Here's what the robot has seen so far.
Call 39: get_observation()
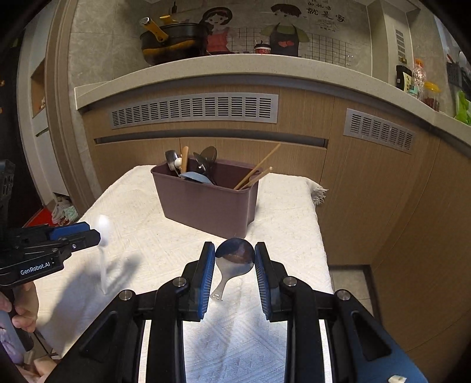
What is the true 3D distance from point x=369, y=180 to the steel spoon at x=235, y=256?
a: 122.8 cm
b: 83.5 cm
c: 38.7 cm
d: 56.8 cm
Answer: d
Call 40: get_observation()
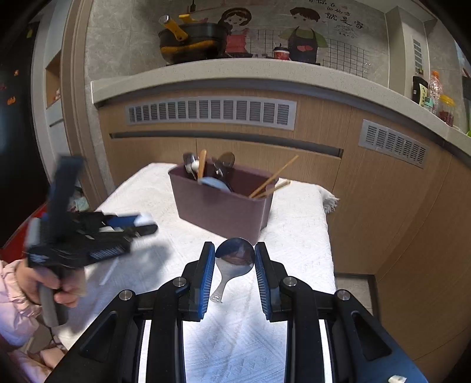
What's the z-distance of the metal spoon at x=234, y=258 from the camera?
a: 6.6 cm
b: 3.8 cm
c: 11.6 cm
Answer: c
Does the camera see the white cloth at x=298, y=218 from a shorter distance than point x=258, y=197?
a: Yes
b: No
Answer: b
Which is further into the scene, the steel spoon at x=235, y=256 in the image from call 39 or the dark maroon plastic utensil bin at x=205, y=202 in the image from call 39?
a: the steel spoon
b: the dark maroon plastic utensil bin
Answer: b
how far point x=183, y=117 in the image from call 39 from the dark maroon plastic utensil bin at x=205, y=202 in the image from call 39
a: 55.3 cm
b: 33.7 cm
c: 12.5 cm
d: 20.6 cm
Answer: b
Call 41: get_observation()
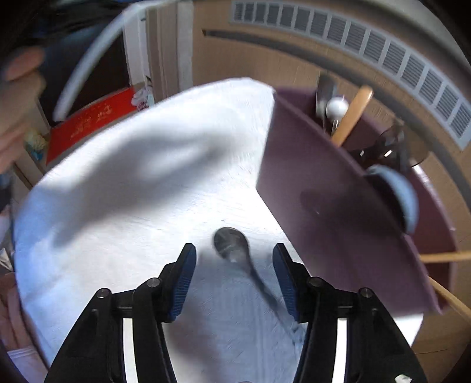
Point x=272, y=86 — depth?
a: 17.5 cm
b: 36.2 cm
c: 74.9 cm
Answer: b
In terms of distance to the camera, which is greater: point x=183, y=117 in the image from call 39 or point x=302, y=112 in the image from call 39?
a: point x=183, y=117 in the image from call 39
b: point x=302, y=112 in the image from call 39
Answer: a
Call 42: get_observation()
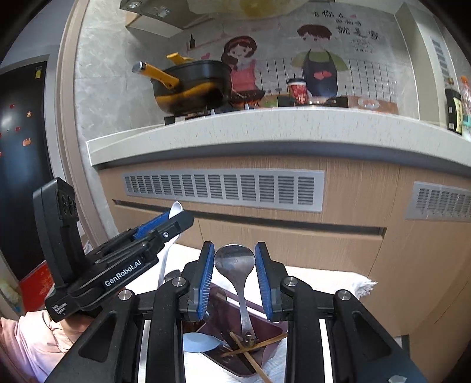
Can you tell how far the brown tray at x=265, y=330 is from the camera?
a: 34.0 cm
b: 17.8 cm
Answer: b
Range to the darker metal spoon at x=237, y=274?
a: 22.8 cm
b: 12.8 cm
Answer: b
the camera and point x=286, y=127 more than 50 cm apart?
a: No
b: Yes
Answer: a
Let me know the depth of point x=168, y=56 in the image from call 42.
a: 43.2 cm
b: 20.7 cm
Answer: a
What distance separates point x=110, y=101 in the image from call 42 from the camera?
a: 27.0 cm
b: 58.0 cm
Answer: b
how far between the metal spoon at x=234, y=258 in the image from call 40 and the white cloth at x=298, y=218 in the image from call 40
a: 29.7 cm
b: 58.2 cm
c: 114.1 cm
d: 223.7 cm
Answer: a
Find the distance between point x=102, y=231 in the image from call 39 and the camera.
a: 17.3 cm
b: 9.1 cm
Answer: a
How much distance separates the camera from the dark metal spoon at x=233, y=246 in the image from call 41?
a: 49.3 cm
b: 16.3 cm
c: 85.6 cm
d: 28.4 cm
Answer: b
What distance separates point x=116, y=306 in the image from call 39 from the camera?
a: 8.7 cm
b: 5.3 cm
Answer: b
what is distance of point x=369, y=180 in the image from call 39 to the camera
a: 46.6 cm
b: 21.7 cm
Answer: a
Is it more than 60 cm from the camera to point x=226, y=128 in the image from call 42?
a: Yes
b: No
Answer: b
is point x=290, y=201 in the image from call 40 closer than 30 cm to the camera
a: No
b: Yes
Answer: a
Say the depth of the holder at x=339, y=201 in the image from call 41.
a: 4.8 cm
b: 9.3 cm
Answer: b
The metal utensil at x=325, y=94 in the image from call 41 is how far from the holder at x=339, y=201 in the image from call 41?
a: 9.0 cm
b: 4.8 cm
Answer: a
